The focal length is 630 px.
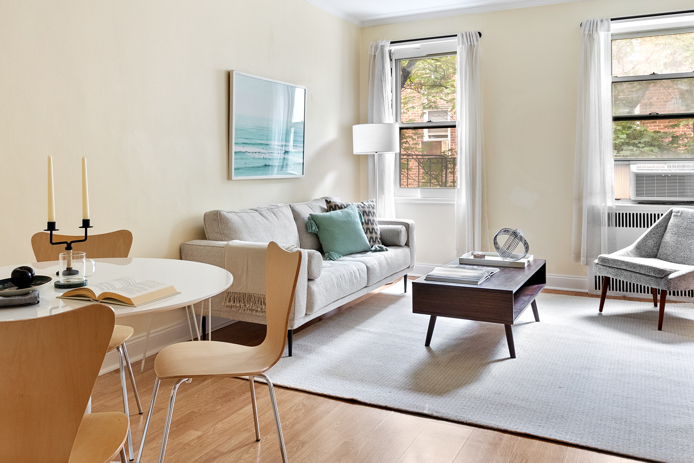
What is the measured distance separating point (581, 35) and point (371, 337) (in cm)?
334

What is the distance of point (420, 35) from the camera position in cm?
621

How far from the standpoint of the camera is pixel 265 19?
16.1 ft

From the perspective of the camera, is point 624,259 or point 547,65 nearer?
point 624,259

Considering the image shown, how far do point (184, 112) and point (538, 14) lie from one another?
11.4 ft

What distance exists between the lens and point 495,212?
603cm

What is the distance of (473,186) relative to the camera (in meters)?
5.98

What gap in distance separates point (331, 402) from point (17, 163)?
1.92 m

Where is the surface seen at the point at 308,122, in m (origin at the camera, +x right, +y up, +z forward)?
(-0.35, 0.99, 5.60)

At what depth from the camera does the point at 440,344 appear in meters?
4.12

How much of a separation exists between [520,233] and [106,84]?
11.7 feet

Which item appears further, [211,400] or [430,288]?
[430,288]

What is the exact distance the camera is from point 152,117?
12.5 ft

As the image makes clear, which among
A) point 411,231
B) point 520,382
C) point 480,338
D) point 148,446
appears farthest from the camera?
point 411,231

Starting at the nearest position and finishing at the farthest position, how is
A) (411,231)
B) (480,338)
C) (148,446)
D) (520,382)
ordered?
(148,446) → (520,382) → (480,338) → (411,231)

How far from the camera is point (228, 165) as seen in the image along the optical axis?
179 inches

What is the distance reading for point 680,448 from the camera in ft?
8.84

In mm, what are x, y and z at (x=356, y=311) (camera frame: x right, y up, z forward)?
(66, -596, 4993)

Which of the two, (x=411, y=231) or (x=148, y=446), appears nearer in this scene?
(x=148, y=446)

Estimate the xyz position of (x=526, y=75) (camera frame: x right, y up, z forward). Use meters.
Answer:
(1.65, 1.46, 5.78)

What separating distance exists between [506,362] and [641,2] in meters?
3.55

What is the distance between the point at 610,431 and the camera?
2856 mm

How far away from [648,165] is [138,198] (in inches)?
167
